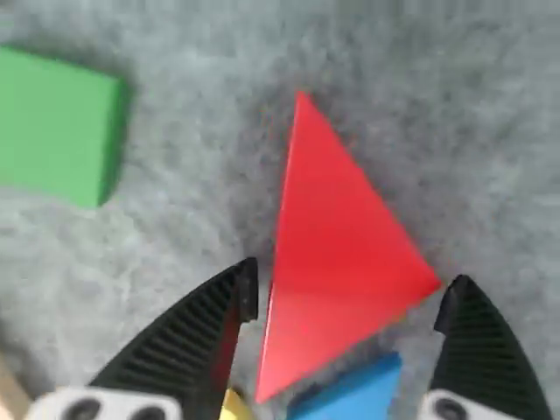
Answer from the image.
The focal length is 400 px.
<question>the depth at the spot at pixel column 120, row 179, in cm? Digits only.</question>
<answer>12.0</answer>
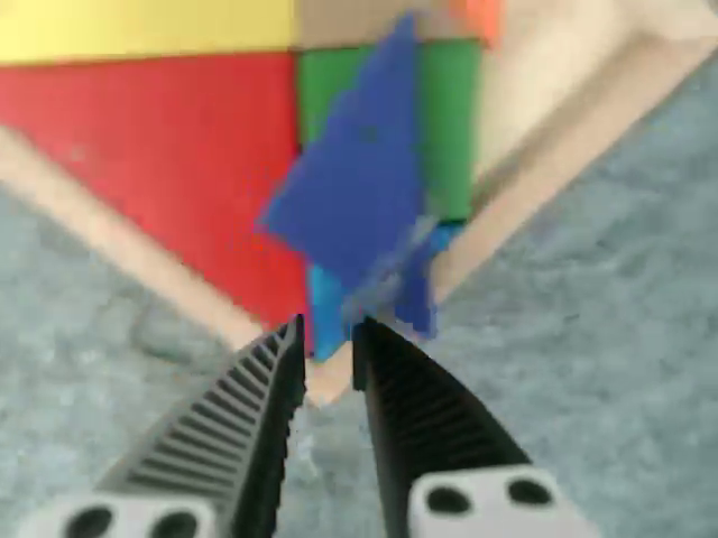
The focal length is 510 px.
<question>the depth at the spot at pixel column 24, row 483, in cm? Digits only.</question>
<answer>15.4</answer>
